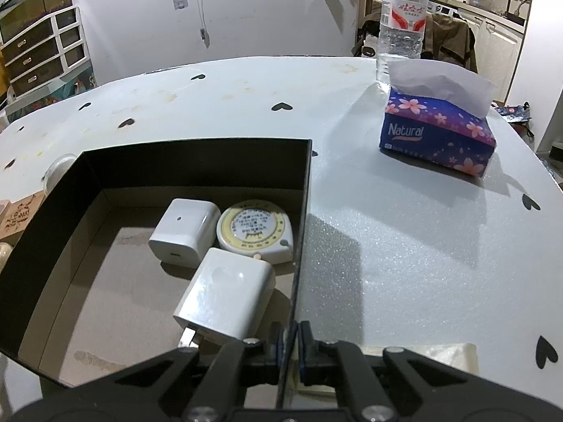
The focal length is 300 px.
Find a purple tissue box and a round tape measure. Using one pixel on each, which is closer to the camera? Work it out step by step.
Purple tissue box: at (429, 129), depth ≈ 24.4 cm
Round tape measure: at (253, 227), depth ≈ 20.4 cm
Compare the depths: 20.4 < 24.4
Closer to the camera: round tape measure
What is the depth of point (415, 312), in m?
0.182
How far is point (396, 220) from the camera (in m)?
0.232
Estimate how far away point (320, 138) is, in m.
0.305
